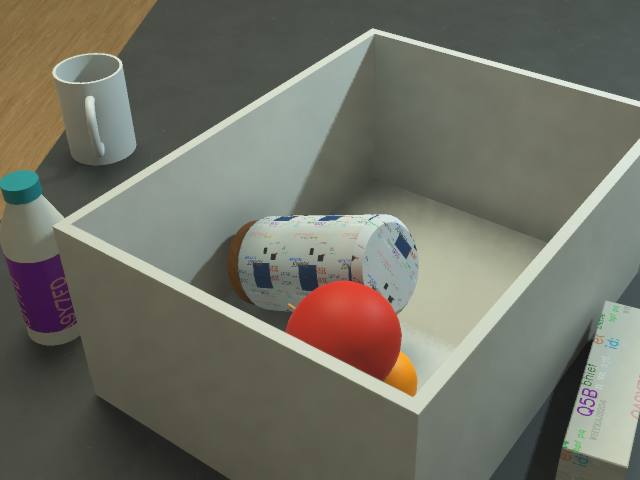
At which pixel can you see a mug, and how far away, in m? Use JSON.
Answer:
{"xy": [95, 108], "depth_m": 0.963}

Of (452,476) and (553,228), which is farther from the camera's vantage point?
(553,228)

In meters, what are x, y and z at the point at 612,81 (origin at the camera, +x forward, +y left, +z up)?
(1.133, -0.373, 0.202)

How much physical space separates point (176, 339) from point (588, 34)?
881mm

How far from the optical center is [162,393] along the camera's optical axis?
0.649 metres

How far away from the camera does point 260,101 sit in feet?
2.492

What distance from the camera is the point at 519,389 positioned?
62.8cm

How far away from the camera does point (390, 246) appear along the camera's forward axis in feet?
2.269

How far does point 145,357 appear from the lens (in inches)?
25.06

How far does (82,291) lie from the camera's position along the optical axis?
0.644 metres

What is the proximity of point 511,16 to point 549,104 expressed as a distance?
0.564m

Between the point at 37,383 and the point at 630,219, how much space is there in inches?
19.96

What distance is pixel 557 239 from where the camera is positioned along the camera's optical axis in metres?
0.594

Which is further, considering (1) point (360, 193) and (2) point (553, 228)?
(1) point (360, 193)

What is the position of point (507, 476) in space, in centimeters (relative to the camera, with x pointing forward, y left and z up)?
(64.8, -13.7, -17.3)

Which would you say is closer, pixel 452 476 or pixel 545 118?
pixel 452 476

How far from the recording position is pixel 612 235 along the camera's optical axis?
0.695 m

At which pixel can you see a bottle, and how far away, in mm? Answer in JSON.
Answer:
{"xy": [36, 260], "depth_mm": 716}

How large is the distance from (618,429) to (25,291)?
1.565ft
